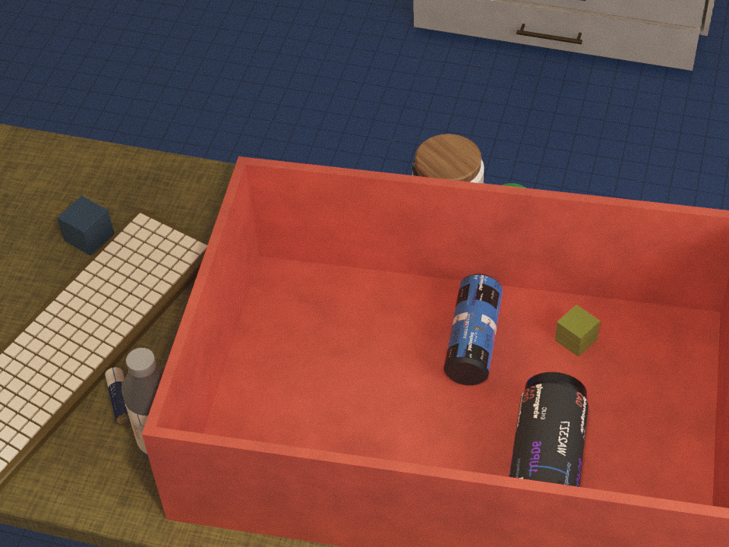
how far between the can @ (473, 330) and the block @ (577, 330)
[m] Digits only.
0.12
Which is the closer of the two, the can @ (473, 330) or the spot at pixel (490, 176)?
can @ (473, 330)
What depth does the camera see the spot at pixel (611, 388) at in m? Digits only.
1.64
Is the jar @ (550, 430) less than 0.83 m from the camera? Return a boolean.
False
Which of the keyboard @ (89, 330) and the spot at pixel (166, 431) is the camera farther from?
keyboard @ (89, 330)
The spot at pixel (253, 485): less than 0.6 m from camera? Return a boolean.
False
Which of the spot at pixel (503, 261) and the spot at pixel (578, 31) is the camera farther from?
spot at pixel (578, 31)
